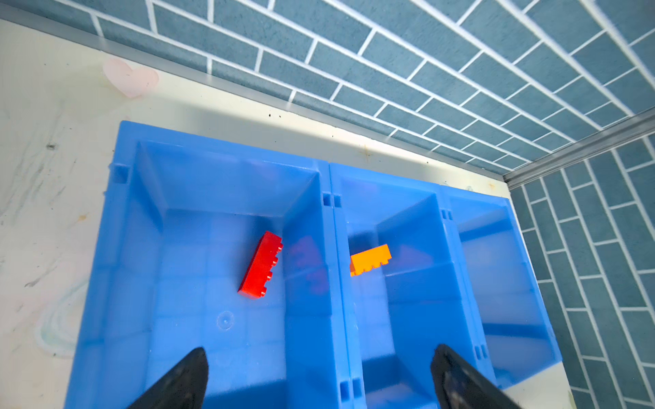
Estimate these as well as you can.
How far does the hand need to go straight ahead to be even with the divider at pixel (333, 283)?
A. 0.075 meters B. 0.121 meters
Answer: A. 0.075 meters
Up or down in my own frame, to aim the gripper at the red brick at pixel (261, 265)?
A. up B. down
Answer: B. down
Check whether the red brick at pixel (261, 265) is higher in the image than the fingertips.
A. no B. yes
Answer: B. yes
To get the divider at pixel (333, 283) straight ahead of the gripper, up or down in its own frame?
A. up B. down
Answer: B. down
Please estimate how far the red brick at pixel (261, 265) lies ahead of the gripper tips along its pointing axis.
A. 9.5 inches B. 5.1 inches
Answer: B. 5.1 inches
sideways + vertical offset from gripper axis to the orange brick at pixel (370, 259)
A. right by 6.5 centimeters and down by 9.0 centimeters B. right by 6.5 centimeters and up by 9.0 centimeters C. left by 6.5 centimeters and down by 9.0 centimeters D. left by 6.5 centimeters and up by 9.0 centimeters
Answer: A. right by 6.5 centimeters and down by 9.0 centimeters
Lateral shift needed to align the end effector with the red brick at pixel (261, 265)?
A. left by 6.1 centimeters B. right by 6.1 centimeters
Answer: A. left by 6.1 centimeters
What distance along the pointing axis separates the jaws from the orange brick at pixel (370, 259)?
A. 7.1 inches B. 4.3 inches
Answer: A. 7.1 inches
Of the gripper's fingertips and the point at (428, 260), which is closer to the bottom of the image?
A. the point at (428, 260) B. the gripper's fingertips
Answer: B. the gripper's fingertips
